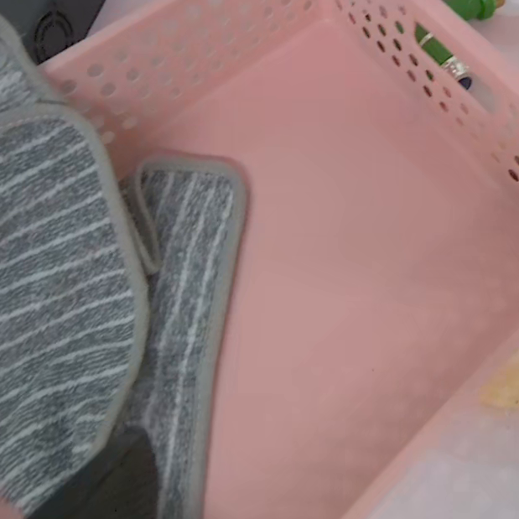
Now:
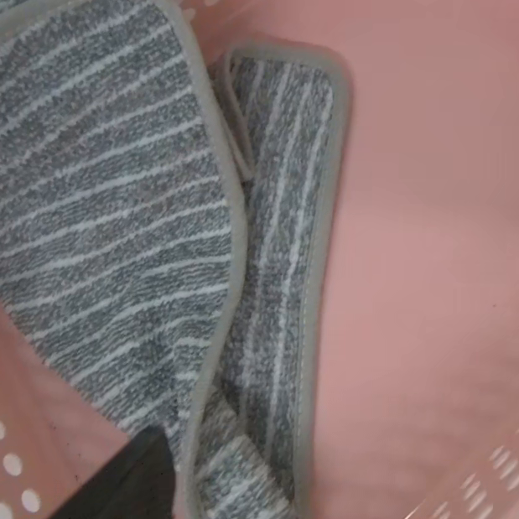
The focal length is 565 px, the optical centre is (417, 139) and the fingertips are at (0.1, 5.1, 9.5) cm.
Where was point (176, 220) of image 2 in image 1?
[85, 311]
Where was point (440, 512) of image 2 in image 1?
out of view
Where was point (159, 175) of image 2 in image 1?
[70, 270]
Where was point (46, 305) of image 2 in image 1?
out of view
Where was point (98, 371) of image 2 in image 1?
[1, 455]
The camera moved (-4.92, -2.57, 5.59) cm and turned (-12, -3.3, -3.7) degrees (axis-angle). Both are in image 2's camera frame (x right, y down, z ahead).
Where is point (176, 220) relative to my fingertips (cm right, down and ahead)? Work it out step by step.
Same point in image 1: (85, 311)
Lens distortion: small, but non-square pixels can throw off triangulation
Depth ≈ 24.4 cm
Right of the camera ≈ -10.4 cm
Down from the camera ≈ 3.2 cm
Offset = (right, down, depth) - fingertips = (-10.4, 3.2, 24.4) - (0.1, 5.1, 9.5) = (-10.5, -1.9, 14.9) cm
If I closed now, would that point be between the fingertips? no
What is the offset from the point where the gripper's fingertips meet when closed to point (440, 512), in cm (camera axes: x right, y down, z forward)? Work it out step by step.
Same point in image 1: out of view, so can't triangulate
Depth ≈ 22.2 cm
Right of the camera ≈ 0.9 cm
Down from the camera ≈ 13.7 cm
Offset = (right, down, depth) - fingertips = (0.9, 13.7, 22.2) - (0.1, 5.1, 9.5) = (0.8, 8.6, 12.7) cm
If I closed now, would that point be between the fingertips? no
